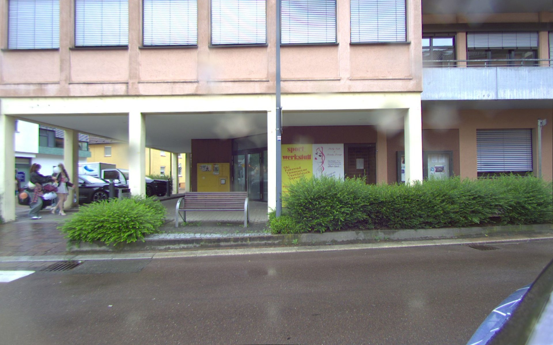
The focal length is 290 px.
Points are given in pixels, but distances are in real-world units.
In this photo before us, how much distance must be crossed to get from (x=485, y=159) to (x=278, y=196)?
8.84m

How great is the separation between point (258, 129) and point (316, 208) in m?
6.11

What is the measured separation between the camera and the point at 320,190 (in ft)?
21.0

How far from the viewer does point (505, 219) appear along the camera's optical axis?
741 centimetres

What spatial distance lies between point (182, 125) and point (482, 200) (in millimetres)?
9548

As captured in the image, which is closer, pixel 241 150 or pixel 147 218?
pixel 147 218

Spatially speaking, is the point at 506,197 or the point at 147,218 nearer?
the point at 147,218

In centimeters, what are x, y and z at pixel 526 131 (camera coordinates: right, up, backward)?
(948, 136, -1069)

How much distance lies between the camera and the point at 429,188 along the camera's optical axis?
694 cm

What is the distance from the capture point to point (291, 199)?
20.7ft

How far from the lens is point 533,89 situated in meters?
9.07

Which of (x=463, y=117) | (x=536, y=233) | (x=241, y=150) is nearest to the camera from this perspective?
(x=536, y=233)

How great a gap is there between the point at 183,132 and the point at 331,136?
245 inches

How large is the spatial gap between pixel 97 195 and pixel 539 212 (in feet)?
48.6

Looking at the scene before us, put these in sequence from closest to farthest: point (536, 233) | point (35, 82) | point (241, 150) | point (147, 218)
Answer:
point (147, 218) < point (536, 233) < point (35, 82) < point (241, 150)

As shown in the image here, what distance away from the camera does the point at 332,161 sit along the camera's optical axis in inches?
424

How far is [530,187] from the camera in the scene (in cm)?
737

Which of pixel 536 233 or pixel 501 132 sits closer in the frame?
pixel 536 233

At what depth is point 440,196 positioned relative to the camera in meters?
6.82

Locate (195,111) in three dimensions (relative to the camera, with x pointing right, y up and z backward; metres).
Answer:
(-2.23, 1.60, -8.24)

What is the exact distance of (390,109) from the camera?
8322 millimetres

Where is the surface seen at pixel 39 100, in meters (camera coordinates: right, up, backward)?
(-6.73, 1.91, -8.23)

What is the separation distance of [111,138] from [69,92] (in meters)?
5.64
